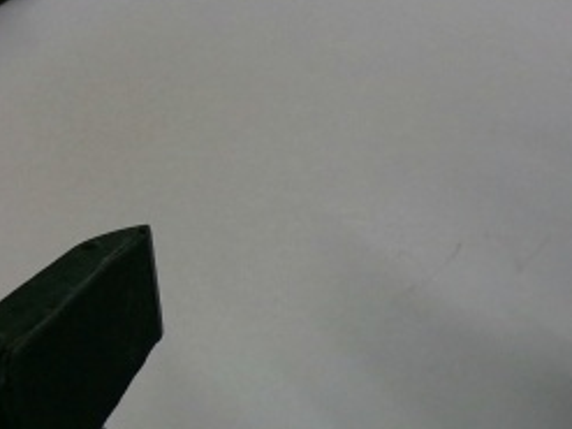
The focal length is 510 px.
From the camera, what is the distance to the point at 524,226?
141 mm

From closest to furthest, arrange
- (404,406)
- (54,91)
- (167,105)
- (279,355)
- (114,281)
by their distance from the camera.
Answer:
(114,281) < (404,406) < (279,355) < (167,105) < (54,91)

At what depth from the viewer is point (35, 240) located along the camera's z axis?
8.33 inches

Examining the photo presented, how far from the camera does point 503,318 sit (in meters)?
0.13

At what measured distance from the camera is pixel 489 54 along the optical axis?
0.19 meters

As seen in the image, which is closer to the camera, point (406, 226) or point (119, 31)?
point (406, 226)

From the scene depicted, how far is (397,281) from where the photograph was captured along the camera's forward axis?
0.14m

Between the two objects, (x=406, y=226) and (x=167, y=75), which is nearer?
(x=406, y=226)

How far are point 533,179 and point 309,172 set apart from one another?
0.08 meters

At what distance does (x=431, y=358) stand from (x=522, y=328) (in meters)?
0.03

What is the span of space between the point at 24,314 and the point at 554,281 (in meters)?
0.12

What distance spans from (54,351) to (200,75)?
19.6cm

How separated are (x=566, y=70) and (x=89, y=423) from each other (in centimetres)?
17.9

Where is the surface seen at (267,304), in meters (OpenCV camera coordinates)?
(-0.005, 0.027, 0.156)

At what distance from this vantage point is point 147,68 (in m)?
0.27

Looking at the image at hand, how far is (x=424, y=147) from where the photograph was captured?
0.17m

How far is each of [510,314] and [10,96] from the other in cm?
27.9

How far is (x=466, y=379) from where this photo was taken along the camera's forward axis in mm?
122

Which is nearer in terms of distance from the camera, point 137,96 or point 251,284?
point 251,284

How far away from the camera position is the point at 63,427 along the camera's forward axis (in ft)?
0.23

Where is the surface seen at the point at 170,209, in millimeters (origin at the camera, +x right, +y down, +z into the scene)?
(-42, -2, 196)

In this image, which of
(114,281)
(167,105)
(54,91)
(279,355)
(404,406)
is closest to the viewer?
(114,281)

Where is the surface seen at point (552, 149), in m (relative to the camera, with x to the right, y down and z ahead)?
(0.086, -0.021, 0.153)
